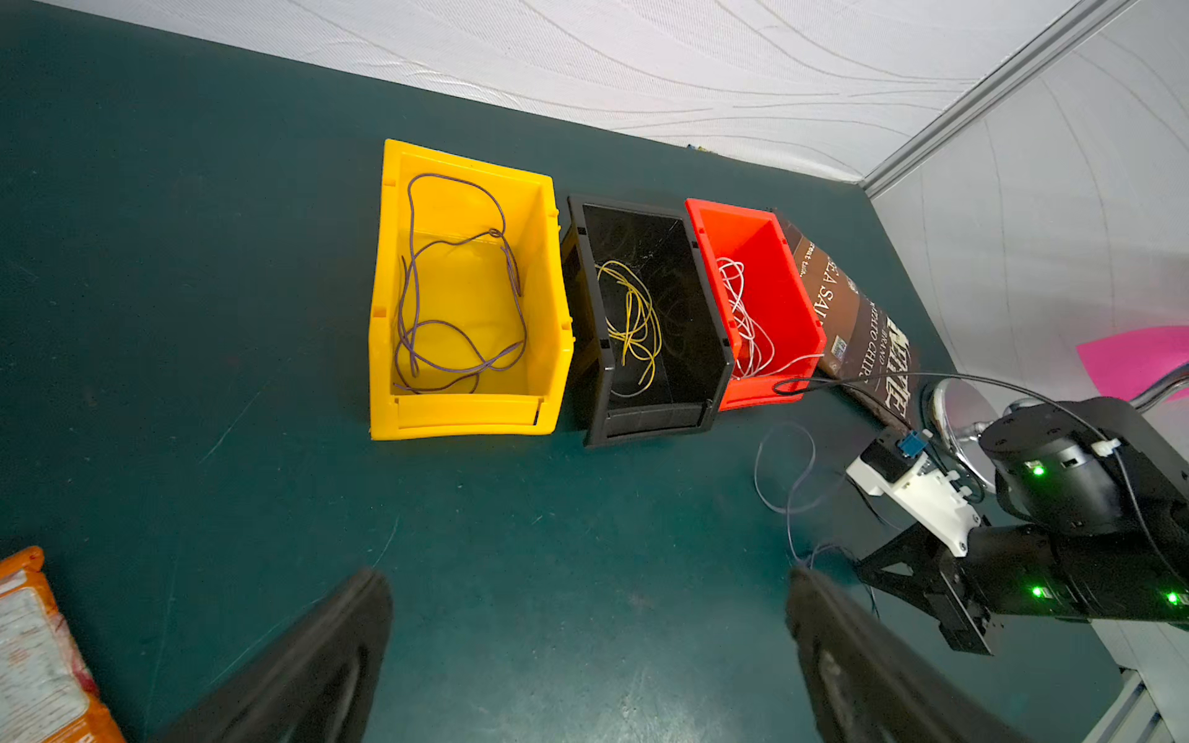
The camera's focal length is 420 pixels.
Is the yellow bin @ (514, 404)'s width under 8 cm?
No
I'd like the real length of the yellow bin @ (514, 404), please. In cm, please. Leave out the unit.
18.2
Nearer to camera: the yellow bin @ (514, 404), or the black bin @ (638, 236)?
yellow bin
